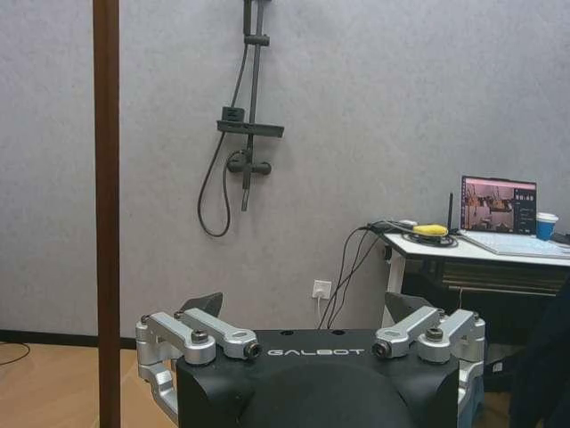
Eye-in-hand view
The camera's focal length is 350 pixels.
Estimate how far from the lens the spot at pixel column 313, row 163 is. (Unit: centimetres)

About 159.5 cm

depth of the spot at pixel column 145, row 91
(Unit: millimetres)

About 1527 mm

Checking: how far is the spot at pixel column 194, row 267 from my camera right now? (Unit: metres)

About 1.666 m

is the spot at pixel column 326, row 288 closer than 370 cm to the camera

Yes

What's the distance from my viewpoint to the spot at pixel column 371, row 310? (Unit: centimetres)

About 171.2 cm

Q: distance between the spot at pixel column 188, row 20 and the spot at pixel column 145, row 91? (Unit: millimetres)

About 352 mm

